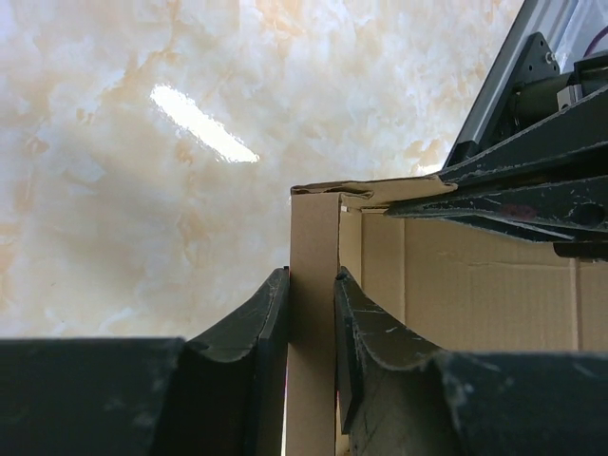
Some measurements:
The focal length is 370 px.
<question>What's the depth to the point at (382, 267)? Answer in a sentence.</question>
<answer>The depth is 0.234 m.</answer>
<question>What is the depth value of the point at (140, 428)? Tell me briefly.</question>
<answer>Roughly 0.030 m from the viewpoint.</answer>
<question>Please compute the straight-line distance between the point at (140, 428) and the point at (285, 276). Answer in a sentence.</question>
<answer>The distance is about 0.100 m.</answer>
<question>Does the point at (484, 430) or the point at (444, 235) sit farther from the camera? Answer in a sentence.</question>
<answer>My answer is the point at (444, 235).</answer>
